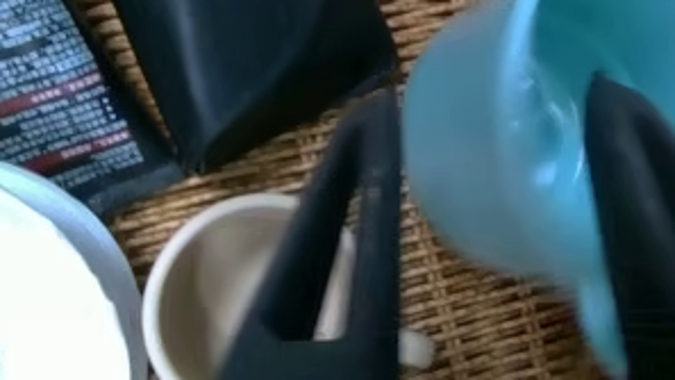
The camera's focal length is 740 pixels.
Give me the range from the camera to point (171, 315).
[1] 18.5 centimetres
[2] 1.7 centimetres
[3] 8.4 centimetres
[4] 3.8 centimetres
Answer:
1
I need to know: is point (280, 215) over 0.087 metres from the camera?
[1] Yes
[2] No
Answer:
1
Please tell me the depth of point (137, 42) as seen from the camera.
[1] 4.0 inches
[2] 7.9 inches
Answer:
2
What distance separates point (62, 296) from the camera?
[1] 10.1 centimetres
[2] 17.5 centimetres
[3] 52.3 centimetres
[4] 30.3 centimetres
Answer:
2
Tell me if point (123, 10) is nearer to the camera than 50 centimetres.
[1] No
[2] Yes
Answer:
2
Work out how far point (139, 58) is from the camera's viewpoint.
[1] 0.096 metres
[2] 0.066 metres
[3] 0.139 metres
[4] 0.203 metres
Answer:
4
